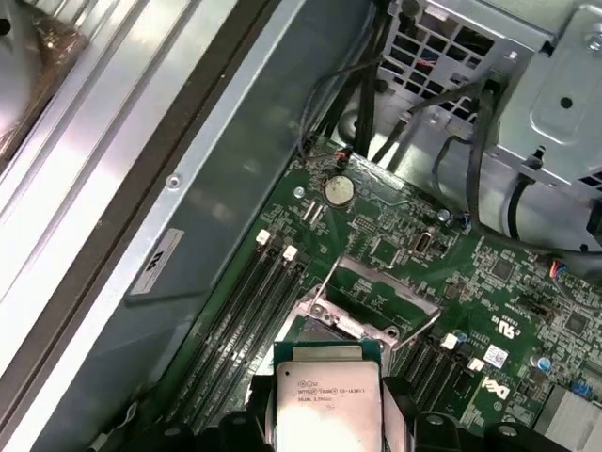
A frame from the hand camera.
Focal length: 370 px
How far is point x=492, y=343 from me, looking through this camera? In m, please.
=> 0.246 meters
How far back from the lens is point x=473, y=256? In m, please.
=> 0.253 meters
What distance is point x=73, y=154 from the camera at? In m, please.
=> 0.298 meters
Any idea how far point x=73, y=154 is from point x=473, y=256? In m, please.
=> 0.315 meters
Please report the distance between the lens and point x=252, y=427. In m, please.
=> 0.108 meters
